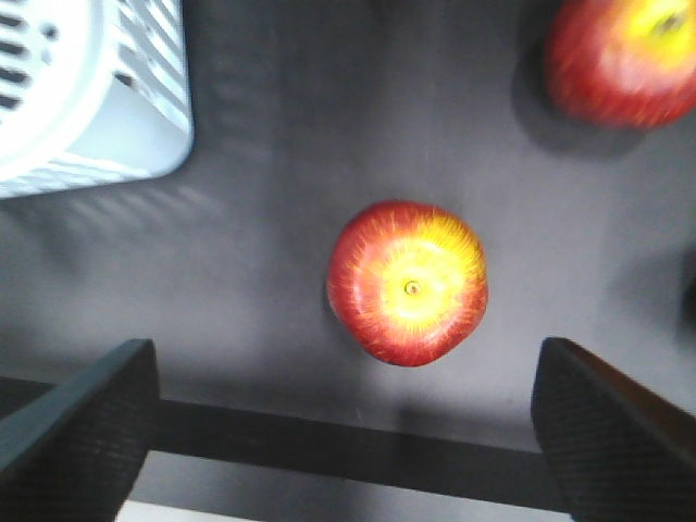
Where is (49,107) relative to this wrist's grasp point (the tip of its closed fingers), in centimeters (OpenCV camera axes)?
(-9.1, -7.3, 4.7)

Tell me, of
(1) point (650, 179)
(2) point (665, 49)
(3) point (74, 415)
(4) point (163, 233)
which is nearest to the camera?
(3) point (74, 415)

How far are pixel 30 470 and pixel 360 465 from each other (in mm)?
201

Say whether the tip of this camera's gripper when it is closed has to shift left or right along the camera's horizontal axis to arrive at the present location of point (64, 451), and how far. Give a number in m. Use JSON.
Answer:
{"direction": "left", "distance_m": 0.042}

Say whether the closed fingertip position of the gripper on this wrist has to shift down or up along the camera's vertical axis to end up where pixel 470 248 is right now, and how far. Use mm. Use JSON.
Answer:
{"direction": "up", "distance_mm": 29}

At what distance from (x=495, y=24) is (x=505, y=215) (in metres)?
0.108

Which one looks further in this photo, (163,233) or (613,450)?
(163,233)

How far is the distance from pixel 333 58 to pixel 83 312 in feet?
0.678

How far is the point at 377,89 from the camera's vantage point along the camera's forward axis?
0.307 meters

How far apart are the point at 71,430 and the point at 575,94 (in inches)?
9.07

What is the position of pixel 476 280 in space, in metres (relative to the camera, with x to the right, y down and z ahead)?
(0.055, 0.014, 0.229)

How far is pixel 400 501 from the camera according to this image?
234 millimetres

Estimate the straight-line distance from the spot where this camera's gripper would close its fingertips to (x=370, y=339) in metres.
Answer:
0.109

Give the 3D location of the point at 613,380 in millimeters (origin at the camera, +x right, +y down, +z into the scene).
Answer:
(48, 24, 99)

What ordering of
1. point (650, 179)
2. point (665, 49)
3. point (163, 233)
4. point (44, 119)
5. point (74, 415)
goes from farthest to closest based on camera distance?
point (163, 233) > point (650, 179) > point (665, 49) > point (44, 119) > point (74, 415)

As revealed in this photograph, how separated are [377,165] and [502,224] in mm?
76

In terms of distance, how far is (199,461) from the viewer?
9.55 inches

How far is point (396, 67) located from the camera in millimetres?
307

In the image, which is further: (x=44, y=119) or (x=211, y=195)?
(x=211, y=195)

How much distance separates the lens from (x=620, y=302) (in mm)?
285

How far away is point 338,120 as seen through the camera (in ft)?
1.011

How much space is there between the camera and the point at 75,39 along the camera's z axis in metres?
0.167

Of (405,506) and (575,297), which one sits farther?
(575,297)

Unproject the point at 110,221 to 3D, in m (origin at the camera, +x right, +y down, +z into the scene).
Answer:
(-0.139, -0.015, 0.319)

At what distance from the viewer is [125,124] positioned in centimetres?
23.4

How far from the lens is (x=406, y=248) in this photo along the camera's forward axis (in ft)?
0.733

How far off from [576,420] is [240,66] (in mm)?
275
